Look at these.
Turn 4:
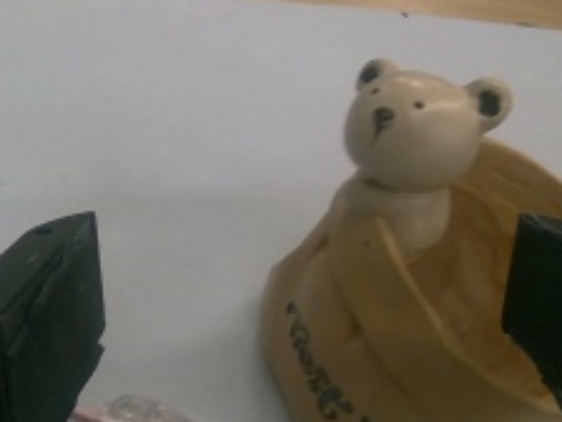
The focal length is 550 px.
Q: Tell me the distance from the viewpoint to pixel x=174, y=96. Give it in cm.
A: Approximately 25.0 cm.
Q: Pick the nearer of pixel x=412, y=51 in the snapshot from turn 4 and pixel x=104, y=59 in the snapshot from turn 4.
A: Pixel x=104, y=59 in the snapshot from turn 4.
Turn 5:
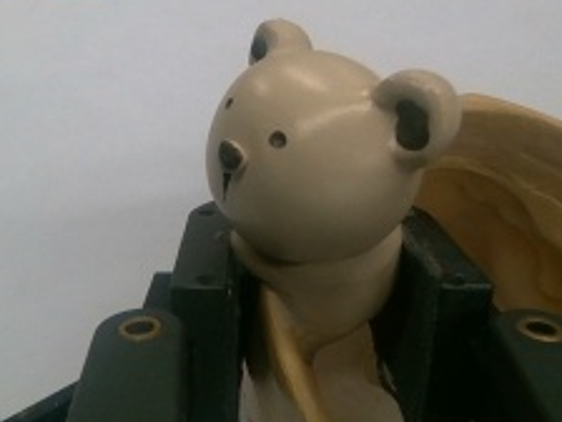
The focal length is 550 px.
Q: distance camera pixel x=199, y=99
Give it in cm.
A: Approximately 21.8 cm.
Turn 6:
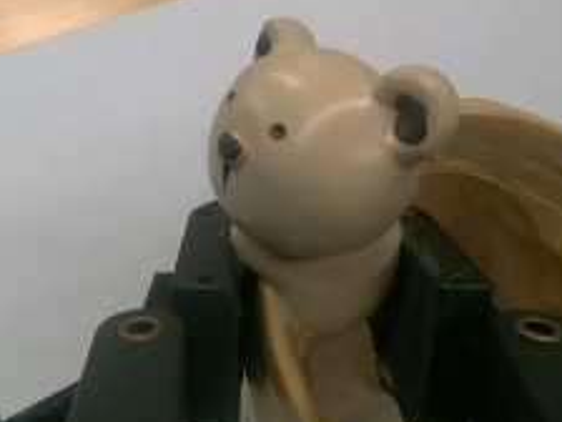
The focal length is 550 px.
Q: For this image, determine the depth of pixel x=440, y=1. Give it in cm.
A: Approximately 27.6 cm.
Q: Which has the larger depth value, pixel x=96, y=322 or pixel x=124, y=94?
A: Pixel x=124, y=94.
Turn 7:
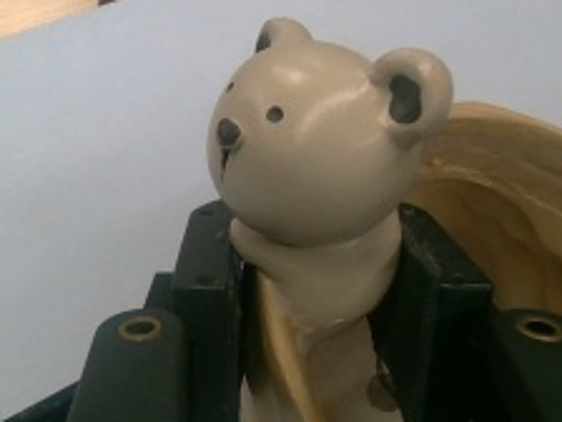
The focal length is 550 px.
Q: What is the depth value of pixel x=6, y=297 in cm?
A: Approximately 14.8 cm.
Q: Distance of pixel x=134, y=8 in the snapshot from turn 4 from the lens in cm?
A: Approximately 28.8 cm.
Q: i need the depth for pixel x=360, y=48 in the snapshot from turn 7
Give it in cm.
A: Approximately 22.6 cm.
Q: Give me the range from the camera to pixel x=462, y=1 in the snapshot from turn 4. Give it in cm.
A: Approximately 46.1 cm.
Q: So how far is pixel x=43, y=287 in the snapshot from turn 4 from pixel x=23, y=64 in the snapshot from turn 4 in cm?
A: Approximately 19.5 cm.
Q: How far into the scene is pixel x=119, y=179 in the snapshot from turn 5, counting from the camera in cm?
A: Approximately 18.9 cm.
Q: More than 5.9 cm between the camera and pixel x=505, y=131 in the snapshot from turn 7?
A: Yes.
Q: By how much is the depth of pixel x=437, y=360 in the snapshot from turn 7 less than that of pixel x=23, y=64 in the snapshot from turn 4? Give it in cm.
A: 15.7 cm.
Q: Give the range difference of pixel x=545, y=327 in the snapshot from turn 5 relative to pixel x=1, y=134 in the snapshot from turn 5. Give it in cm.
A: Approximately -12.3 cm.
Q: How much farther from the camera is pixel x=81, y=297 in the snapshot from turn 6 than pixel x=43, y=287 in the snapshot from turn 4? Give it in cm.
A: 9.0 cm.
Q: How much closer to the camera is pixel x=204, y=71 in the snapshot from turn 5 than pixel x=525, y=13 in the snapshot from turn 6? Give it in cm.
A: 4.8 cm.
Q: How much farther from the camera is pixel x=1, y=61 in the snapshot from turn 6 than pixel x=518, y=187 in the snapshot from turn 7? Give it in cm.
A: 13.5 cm.
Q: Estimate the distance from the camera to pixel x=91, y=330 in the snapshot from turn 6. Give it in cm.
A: Approximately 15.7 cm.
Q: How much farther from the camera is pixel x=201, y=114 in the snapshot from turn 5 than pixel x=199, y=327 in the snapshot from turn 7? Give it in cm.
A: 13.7 cm.
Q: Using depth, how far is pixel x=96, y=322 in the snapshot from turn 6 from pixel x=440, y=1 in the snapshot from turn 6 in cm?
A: Approximately 22.3 cm.
